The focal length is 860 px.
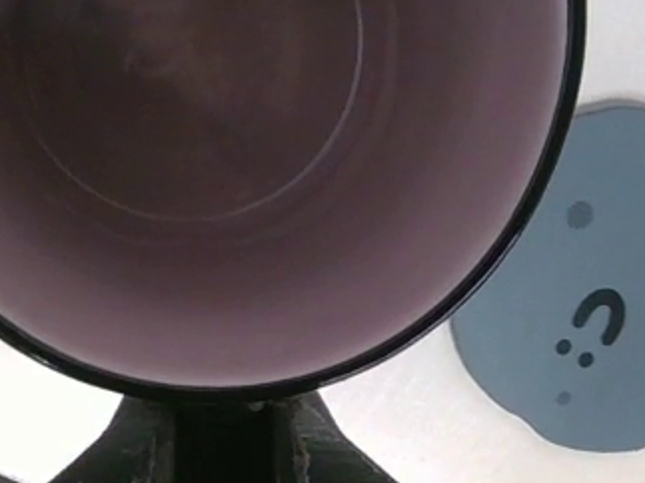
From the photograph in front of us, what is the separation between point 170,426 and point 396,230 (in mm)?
44

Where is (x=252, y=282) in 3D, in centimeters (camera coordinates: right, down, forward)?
(-1.1, 0.6, 13.2)

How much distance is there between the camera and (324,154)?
15.5 cm

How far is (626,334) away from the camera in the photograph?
0.743 feet

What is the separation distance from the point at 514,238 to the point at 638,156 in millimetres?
116

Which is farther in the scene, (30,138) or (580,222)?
(580,222)

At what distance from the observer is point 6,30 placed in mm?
133

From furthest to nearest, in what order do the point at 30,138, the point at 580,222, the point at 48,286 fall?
the point at 580,222 > the point at 30,138 > the point at 48,286

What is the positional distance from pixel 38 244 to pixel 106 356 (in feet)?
0.08

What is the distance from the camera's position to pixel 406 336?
0.372 feet

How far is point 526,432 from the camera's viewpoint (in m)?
0.23

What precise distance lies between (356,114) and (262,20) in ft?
0.08

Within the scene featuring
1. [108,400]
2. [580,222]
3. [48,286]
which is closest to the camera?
[48,286]

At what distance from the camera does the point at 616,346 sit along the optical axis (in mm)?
226

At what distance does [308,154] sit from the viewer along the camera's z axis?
156 millimetres

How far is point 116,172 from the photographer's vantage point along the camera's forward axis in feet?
0.49

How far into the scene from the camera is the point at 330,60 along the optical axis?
152 mm

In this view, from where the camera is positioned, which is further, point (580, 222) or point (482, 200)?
point (580, 222)

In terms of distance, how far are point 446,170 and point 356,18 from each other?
0.04 meters

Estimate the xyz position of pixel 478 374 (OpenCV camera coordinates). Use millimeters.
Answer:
(38, 33, 218)

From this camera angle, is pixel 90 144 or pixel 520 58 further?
pixel 90 144

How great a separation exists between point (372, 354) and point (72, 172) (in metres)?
0.07

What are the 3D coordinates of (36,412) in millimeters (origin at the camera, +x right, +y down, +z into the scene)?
(-67, 40, 193)
